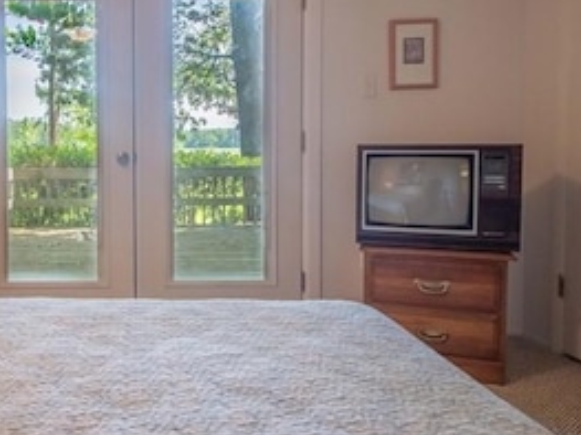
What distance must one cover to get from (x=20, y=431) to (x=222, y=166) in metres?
2.29

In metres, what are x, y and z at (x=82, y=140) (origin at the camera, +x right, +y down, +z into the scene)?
(-1.14, -0.42, 2.77)

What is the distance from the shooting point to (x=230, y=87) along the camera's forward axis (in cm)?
297

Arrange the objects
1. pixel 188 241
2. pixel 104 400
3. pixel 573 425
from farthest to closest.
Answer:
1. pixel 188 241
2. pixel 573 425
3. pixel 104 400

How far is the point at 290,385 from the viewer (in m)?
1.11

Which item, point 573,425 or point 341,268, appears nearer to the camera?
point 573,425

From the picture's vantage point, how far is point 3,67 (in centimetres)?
259

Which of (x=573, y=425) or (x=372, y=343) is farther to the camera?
(x=573, y=425)

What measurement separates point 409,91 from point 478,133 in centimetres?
44

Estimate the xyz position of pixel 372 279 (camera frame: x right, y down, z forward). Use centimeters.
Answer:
(33, 28, 279)

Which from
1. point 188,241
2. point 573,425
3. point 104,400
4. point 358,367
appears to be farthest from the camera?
point 188,241

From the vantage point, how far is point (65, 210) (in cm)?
279

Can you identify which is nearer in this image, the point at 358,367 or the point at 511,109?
the point at 358,367

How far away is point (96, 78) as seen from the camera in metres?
2.73

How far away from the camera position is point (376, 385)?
115 cm

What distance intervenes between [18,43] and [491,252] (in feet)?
8.27

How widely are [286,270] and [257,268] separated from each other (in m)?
0.16

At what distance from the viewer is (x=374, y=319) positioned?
1.61 m

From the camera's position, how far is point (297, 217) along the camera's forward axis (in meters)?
3.15

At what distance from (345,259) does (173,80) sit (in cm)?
138

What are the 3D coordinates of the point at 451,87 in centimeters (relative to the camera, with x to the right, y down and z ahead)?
(81, -73, 329)

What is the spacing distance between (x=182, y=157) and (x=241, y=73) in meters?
0.57

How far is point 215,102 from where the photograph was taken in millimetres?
2954
